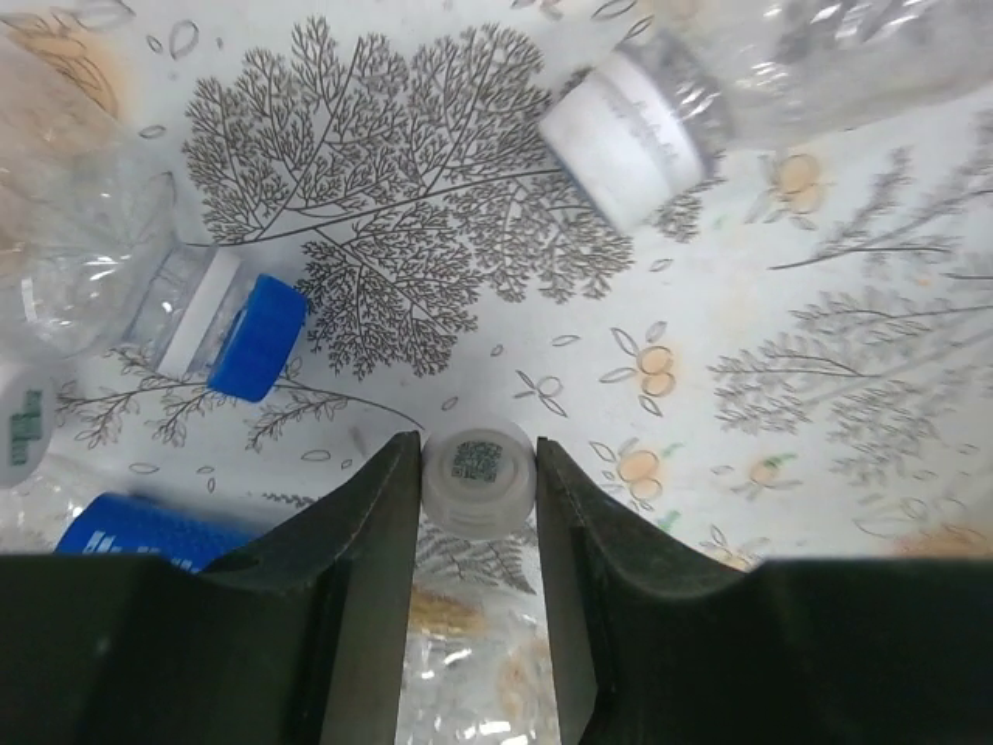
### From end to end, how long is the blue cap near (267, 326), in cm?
Around 2.8 cm, longest side.

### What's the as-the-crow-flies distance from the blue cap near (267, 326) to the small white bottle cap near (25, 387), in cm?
Straight line: 5.8 cm.

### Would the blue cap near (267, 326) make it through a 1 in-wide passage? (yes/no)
Yes.

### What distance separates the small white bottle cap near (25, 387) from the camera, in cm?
Around 13.7 cm.

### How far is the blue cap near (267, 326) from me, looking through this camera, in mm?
135 mm.

